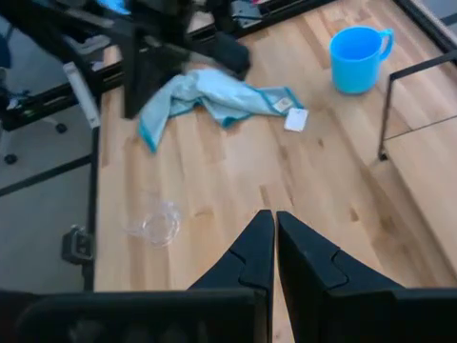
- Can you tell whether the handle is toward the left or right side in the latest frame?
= right
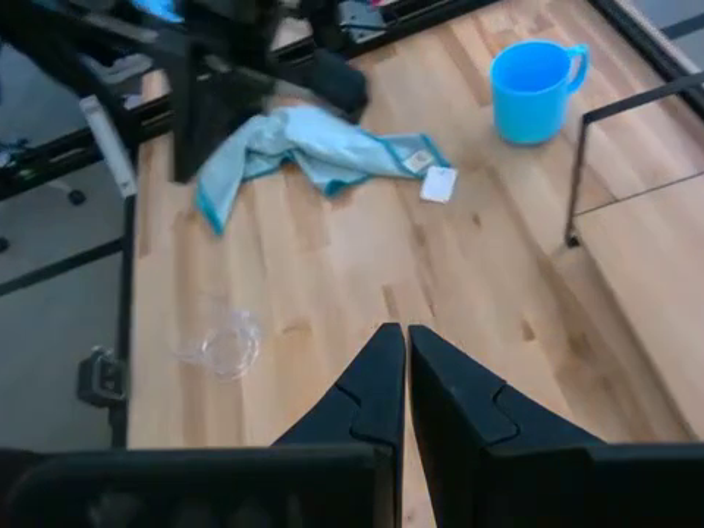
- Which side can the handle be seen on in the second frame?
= right
